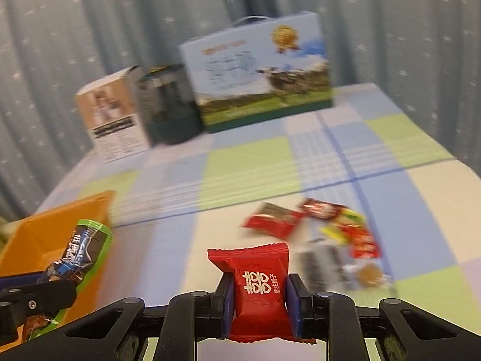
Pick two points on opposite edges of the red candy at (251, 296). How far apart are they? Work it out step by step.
Real size: about 4.4 cm
Endpoints: (247, 248), (256, 340)
Size in the image = sqrt((256 - 247)^2 + (340 - 248)^2) = 92 px
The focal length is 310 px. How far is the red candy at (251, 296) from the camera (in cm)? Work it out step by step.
Distance from the camera = focal length * real size / size in the image = 310 * 4.4 / 92 = 14.8 cm
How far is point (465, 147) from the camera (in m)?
0.957
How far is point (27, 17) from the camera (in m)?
0.607
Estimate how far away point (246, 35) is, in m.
0.528
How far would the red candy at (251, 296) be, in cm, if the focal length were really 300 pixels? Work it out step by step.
Distance from the camera = focal length * real size / size in the image = 300 * 4.4 / 92 = 14.3 cm
